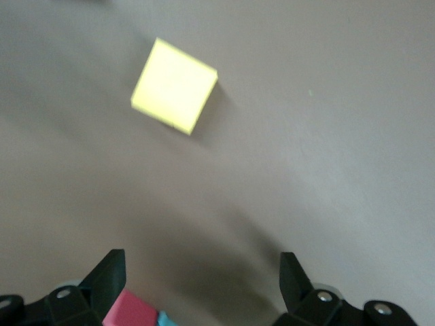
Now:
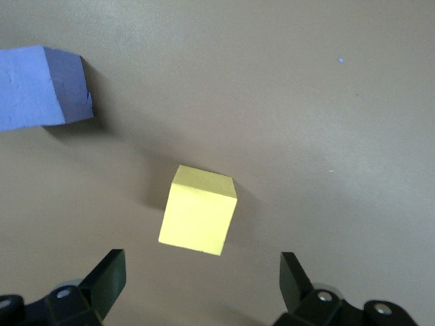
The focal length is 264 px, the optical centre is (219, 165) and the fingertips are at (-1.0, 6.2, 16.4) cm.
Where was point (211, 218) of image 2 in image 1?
[188, 88]
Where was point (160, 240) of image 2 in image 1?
[132, 103]
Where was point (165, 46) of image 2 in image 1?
out of view
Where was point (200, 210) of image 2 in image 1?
[179, 76]
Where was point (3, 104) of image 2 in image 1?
out of view
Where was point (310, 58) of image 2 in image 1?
out of view
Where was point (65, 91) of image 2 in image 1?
out of view
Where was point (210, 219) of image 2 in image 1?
[187, 89]
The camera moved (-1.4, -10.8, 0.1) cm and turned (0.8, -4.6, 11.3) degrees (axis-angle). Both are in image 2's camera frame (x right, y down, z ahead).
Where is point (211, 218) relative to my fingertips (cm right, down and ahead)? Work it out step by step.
Match in image 1: (188, 88)
Lens distortion: small
With the camera's turn undone = (188, 88) rotated by (-0.8, 4.6, -11.3) degrees = (195, 98)
Shift in y = 98 − 218 = -120 px
Pixels from centre = 98 − 165 = -67 px
Depth = (focal length × move down − pixels from centre × move ahead) ÷ shift = (264 × (-10.8) − (-67) × 0.1) ÷ (-120) = (-2851.2 − (-6.7)) ÷ (-120) = -2844.5 ÷ (-120) = 23.7 cm
Right of the camera = (x − centre x) × depth ÷ focal length = (211 − 219) × 23.7 ÷ 264 = -0.7 cm
Down from the camera = (y − centre y) × depth ÷ focal length = (218 − 165) × 23.7 ÷ 264 = 4.8 cm
Offset = (right, down, depth) − fingertips = (-0.7, 4.8, 23.7) − (-1.0, 6.2, 16.4) = (0.3, -1.4, 7.3) cm
Between the fingers? no
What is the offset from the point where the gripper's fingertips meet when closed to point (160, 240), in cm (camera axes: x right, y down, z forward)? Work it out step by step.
Match in image 1: (132, 103)
Lens distortion: small
With the camera's turn undone = (132, 103) rotated by (-0.8, 4.6, -11.3) degrees = (145, 124)
Shift in y = 124 − 240 = -116 px
Pixels from centre = 124 − 165 = -41 px
Depth = (focal length × move down − pixels from centre × move ahead) ÷ shift = (264 × (-10.8) − (-41) × 0.1) ÷ (-116) = (-2851.2 − (-4.1)) ÷ (-116) = -2847.1 ÷ (-116) = 24.5 cm
Right of the camera = (x − centre x) × depth ÷ focal length = (160 − 219) × 24.5 ÷ 264 = -5.5 cm
Down from the camera = (y − centre y) × depth ÷ focal length = (240 − 165) × 24.5 ÷ 264 = 7.0 cm
Offset = (right, down, depth) − fingertips = (-5.5, 7.0, 24.5) − (-1.0, 6.2, 16.4) = (-4.5, 0.8, 8.1) cm
Between the fingers? no
